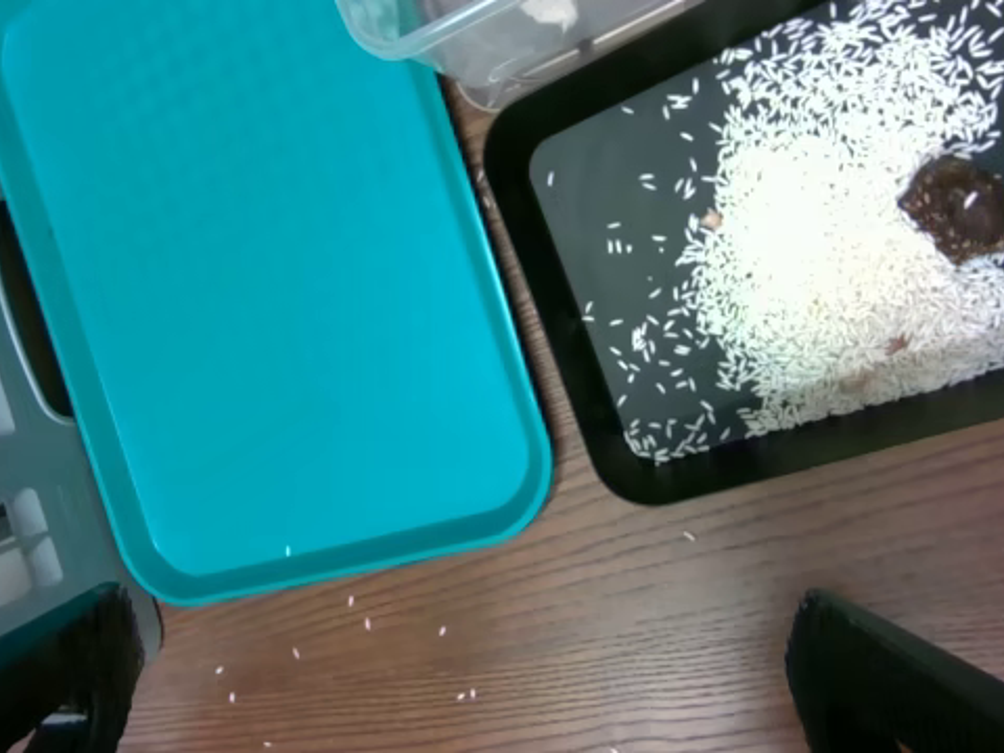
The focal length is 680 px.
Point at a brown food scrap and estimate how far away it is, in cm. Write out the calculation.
Location: (961, 206)
Edges: (926, 165), (1001, 248)
Size in pixels = √((1001 − 926)² + (248 − 165)²) = 112 px
Actual size ≈ 4.2 cm
Distance = focal length × actual size / size in pixels = 680 × 4.2 / 112 = 25.5 cm
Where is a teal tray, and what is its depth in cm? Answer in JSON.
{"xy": [237, 185], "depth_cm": 39.3}
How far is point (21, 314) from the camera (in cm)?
42.9
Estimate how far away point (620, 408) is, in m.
0.330
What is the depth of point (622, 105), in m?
0.311
